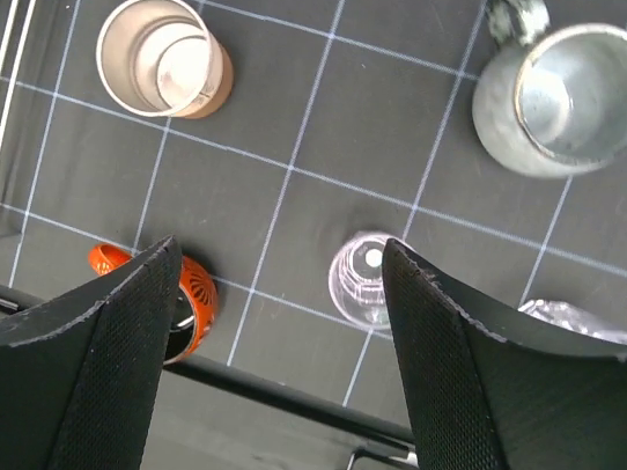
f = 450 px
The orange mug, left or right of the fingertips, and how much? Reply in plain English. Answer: 2.6 in to the left to line up with the orange mug.
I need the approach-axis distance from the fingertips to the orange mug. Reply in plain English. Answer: The orange mug: 2.5 in.
